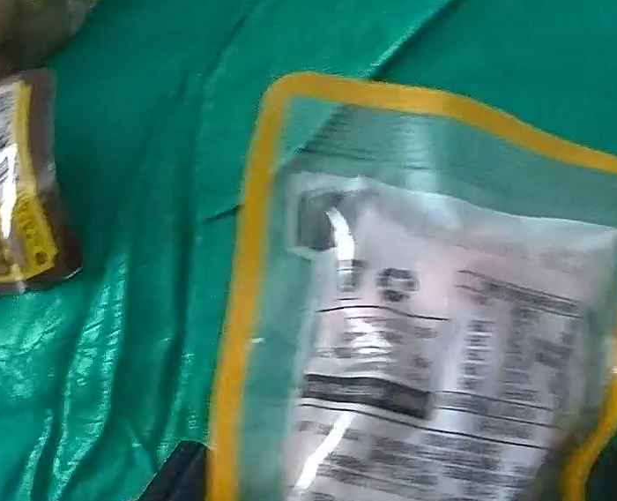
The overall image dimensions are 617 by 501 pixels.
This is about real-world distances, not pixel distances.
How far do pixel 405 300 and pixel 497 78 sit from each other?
0.080 metres

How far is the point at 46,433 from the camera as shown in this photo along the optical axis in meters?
0.129

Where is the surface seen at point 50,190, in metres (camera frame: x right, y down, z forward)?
(-0.071, -0.017, 0.135)

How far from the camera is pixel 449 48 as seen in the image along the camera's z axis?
14.5 cm

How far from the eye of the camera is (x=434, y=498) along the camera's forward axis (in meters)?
0.082

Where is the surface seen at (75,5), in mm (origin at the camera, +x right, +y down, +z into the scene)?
(-90, -91, 175)

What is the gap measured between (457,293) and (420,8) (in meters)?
0.103

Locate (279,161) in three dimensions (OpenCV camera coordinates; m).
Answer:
(-0.006, -0.018, 0.108)

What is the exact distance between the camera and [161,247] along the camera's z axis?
14.0 centimetres

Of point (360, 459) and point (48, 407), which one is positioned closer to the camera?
point (360, 459)

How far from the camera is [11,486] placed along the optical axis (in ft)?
0.411

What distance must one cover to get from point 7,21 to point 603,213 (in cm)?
19.5

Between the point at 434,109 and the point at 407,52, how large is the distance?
5.2 centimetres

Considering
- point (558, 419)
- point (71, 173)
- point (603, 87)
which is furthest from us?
point (71, 173)

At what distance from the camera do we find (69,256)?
0.455ft

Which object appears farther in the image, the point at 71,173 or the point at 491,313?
the point at 71,173

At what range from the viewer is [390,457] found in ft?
0.280

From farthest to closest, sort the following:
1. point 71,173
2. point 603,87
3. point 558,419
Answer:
point 71,173 → point 603,87 → point 558,419

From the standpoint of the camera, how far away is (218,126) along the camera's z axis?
0.150m

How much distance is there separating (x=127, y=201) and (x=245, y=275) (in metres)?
0.061

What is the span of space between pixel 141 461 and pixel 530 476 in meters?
0.090

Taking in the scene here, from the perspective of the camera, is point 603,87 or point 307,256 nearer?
point 307,256

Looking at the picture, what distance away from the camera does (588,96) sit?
130 millimetres
